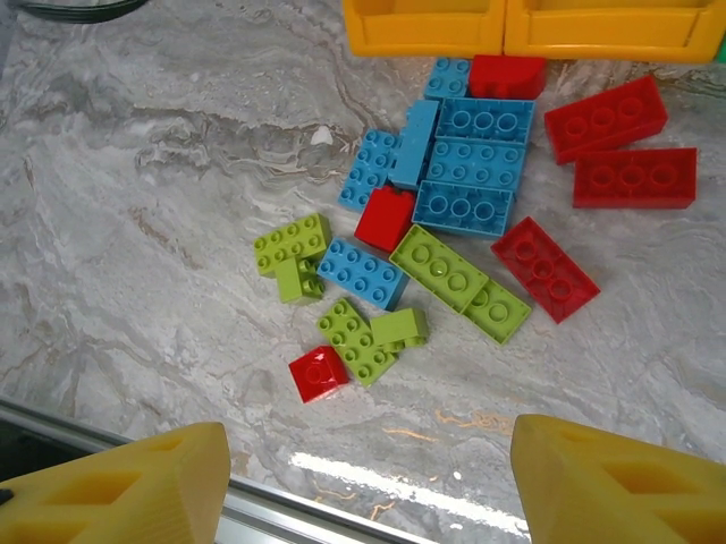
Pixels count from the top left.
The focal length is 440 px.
Q1. Swinging the camera right or left: which one points it more away from the red lego at pixel column 530, row 254?
A1. Left.

Q2. After rotating this photo by 360 degrees, is the light blue brick at pixel column 374, row 161 to the right or left of the red lego at pixel column 530, row 254?
A2. Left.

